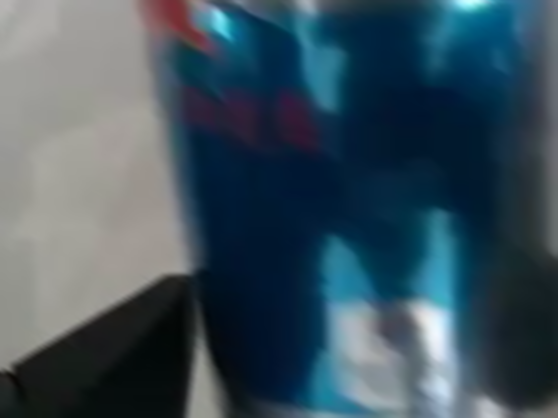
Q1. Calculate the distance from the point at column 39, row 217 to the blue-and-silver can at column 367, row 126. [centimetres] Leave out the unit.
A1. 8.6

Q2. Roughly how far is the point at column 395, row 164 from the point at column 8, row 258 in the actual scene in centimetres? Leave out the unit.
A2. 9.6

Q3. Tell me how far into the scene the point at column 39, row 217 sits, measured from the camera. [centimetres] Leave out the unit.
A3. 15.1

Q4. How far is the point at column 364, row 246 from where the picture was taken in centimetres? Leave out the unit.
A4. 9.2

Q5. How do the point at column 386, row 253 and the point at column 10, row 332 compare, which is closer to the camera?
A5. point at column 386, row 253

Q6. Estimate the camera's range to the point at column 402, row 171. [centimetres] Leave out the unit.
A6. 9.0

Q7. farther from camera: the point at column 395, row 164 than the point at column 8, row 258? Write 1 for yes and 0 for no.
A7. 0

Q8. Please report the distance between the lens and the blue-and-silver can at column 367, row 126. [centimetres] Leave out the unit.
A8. 8.8

